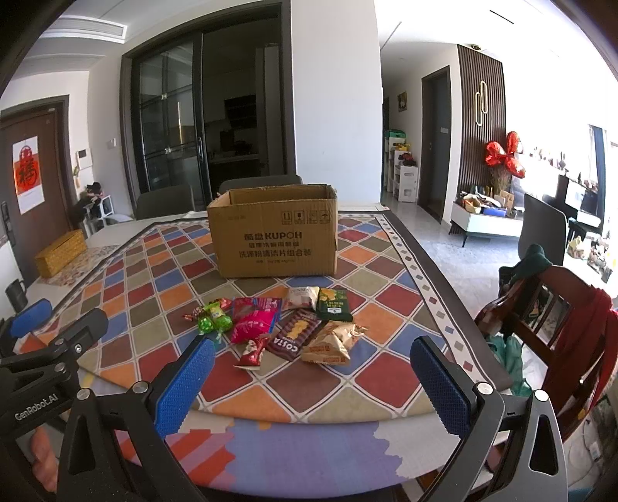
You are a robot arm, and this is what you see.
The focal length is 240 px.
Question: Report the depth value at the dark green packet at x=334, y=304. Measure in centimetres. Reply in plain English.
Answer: The dark green packet at x=334, y=304 is at a depth of 36.7 cm.

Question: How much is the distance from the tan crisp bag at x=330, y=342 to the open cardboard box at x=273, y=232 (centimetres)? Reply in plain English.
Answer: The segment joining the tan crisp bag at x=330, y=342 and the open cardboard box at x=273, y=232 has a length of 22.2 cm.

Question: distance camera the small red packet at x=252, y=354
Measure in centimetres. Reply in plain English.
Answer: From the lens, the small red packet at x=252, y=354 is about 28.0 cm away.

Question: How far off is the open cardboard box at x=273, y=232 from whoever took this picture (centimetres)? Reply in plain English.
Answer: The range from the camera to the open cardboard box at x=273, y=232 is 41.0 cm.

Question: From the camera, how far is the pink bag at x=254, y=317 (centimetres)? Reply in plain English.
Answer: Relative to the camera, the pink bag at x=254, y=317 sits at a depth of 31.2 cm.

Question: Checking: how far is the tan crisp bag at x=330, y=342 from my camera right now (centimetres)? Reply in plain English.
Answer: Looking through the camera, the tan crisp bag at x=330, y=342 is about 27.3 cm away.

